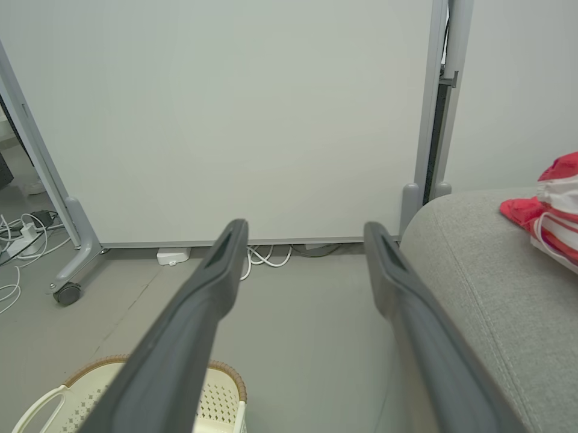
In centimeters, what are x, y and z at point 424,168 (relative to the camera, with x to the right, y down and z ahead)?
(34.1, -12.3, 72.4)

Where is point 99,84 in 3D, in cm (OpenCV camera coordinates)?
(-45.0, -31.3, 70.8)

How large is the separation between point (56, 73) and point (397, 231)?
94.9 centimetres

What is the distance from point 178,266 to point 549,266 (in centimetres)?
91.8

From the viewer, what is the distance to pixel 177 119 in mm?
730

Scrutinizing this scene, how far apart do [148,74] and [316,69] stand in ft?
1.26

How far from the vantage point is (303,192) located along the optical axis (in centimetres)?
79.5

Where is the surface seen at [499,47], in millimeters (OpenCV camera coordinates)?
(437, -354, 567)

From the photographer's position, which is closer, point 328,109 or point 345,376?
point 345,376

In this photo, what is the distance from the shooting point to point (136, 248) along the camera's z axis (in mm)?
1064

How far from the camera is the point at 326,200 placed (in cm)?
79.9

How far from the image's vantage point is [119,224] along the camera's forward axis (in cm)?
91.8

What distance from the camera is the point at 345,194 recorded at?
785 millimetres

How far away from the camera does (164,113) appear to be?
0.73m

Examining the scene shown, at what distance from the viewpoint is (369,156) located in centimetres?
72.2

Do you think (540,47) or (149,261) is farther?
(149,261)

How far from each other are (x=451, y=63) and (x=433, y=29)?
81 mm

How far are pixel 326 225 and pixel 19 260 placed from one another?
110.2cm

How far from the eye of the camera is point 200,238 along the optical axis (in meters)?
0.91

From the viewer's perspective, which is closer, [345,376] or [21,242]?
[345,376]

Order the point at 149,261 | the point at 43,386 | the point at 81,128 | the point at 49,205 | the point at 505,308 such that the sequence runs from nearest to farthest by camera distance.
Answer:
the point at 505,308 < the point at 43,386 < the point at 81,128 < the point at 149,261 < the point at 49,205

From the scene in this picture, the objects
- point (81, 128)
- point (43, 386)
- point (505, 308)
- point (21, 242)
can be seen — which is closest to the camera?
point (505, 308)

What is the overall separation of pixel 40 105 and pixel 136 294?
55.0 cm
